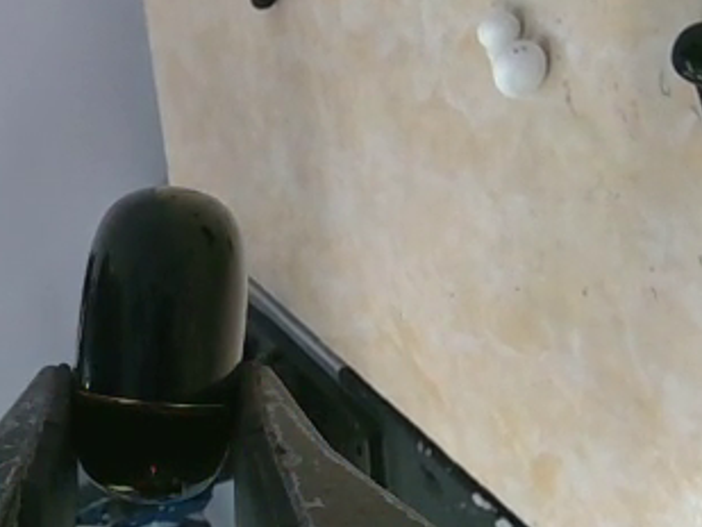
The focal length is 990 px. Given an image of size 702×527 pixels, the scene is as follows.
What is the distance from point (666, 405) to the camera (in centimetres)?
30.0

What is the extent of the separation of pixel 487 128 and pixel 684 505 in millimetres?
134

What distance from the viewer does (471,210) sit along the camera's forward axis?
368 millimetres

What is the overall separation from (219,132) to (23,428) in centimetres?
52.4

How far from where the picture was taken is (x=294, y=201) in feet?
1.726

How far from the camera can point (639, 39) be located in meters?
0.272

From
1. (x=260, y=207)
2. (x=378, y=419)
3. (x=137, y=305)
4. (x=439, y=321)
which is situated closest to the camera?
(x=137, y=305)

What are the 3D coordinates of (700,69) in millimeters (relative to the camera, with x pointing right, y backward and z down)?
(79, -242, -45)

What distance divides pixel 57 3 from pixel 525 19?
1.703 ft

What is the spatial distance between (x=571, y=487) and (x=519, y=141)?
0.120 metres

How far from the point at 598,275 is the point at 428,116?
0.330ft

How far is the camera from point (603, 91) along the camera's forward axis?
0.951 feet

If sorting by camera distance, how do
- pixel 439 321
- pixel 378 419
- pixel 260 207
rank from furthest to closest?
pixel 260 207 → pixel 378 419 → pixel 439 321

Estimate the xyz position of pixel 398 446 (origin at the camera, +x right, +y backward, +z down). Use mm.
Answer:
(20, -474, 86)

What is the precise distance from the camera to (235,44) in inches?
21.70

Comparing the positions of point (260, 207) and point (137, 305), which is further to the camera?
point (260, 207)

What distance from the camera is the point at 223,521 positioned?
2.791 ft

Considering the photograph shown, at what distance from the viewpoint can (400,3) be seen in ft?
1.242

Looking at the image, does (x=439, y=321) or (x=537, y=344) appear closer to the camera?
(x=537, y=344)

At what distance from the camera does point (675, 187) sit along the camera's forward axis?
0.274 m

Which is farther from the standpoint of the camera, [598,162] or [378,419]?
[378,419]

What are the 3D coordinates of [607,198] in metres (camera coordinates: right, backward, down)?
(0.072, -0.300, -0.019)

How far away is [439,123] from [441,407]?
0.126 metres
